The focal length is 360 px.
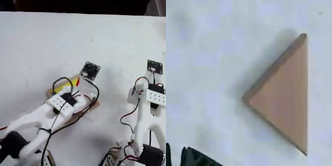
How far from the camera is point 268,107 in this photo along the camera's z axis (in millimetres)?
143

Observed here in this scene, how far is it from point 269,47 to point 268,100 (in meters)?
0.02

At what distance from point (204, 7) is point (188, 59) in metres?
0.02

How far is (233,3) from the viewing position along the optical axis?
141 mm

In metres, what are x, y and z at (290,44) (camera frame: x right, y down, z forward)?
(0.016, -0.015, 0.146)

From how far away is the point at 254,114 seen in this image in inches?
5.90

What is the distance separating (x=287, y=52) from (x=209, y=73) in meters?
0.03

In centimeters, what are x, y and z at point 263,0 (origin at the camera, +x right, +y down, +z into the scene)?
(0.5, -3.1, 14.2)

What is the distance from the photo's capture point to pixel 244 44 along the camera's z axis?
14.4cm

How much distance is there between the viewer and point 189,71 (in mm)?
144

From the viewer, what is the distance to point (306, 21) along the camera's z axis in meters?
0.14

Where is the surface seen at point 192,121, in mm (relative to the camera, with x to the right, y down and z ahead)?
(-23, 16, 148)

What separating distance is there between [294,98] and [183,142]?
49 millimetres

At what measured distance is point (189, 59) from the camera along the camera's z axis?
0.468ft

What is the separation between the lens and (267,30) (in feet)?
0.47

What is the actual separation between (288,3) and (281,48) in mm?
17

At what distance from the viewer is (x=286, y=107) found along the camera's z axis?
0.14 metres

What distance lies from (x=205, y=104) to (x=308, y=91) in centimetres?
4.2
